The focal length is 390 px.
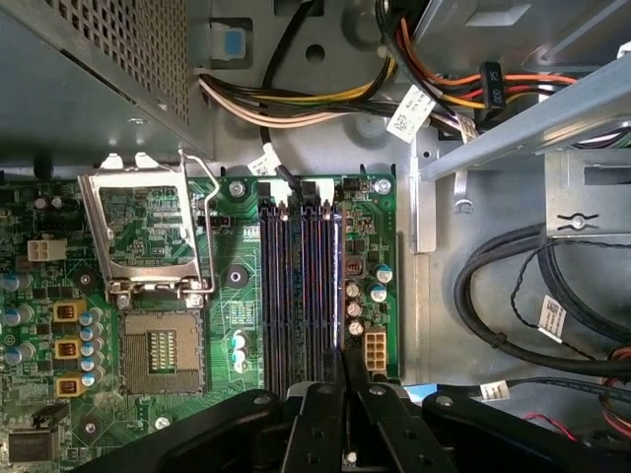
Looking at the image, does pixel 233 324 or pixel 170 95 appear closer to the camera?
pixel 170 95

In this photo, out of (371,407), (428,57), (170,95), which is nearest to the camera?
(371,407)

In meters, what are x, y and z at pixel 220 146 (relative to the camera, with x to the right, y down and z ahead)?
(-0.050, -0.049, 0.201)

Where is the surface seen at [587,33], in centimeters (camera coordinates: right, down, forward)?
(10.6, -8.2, 15.1)

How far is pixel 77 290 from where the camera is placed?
191 mm

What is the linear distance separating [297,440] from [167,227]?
138 mm

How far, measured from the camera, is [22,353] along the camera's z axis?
18.7 centimetres

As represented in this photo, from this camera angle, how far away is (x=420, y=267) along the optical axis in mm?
208

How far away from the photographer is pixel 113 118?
0.398 feet

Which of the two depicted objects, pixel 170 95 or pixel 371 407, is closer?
pixel 371 407

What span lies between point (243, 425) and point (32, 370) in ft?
0.516

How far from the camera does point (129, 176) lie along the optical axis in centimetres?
16.7

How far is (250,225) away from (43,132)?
0.091 metres

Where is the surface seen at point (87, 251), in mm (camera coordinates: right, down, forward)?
(-114, 5, 192)

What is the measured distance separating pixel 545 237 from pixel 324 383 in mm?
129

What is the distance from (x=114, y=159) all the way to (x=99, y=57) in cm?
8.1

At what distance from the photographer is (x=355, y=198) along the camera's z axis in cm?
19.3

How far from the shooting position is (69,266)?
191mm

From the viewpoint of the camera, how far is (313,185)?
0.177 meters

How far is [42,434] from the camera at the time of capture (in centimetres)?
19.2

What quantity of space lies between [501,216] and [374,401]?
0.143 m

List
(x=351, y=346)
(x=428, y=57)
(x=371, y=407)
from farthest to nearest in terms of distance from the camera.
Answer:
(x=351, y=346) > (x=428, y=57) > (x=371, y=407)

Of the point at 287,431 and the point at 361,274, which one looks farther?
the point at 361,274
